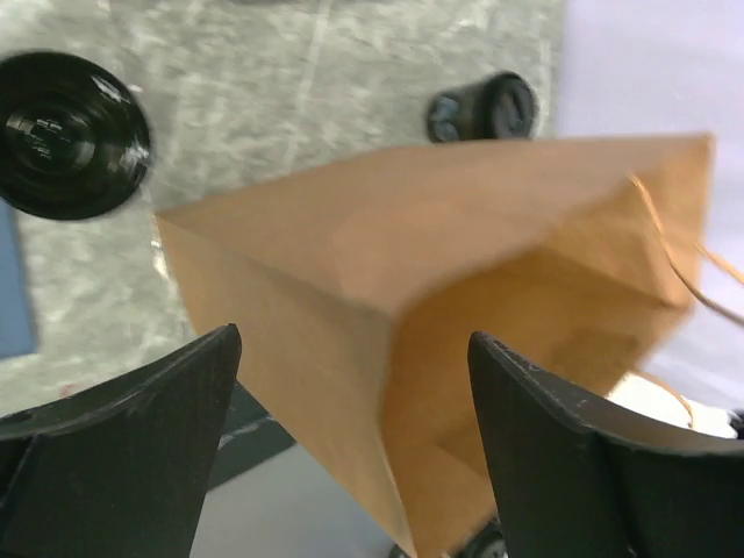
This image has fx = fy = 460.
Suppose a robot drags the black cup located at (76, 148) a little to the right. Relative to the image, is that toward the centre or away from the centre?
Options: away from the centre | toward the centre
toward the centre
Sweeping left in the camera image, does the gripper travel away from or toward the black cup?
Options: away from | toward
toward
